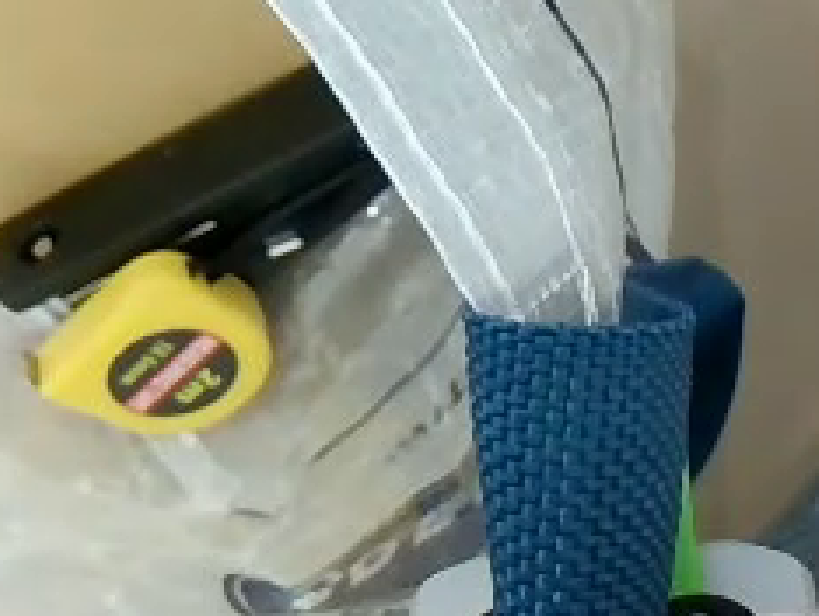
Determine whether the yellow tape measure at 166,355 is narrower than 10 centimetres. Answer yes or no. yes
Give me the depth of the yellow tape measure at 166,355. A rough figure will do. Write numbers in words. thirty-seven centimetres
